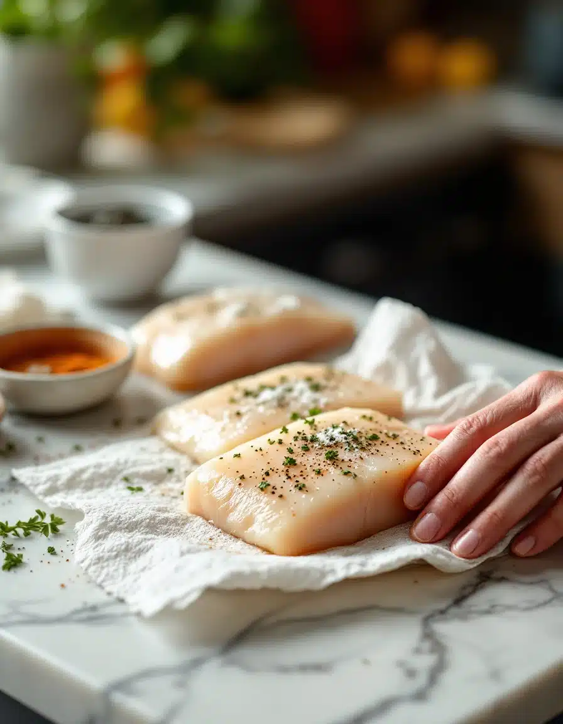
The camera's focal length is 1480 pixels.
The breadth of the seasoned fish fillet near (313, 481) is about 67 mm.
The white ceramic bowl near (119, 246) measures 101 mm across.
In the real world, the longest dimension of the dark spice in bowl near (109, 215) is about 65 mm.
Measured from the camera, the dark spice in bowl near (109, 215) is 1042 mm away.
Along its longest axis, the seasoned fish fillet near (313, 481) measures 134 mm.
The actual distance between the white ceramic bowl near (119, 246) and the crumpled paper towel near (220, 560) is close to 348 mm.
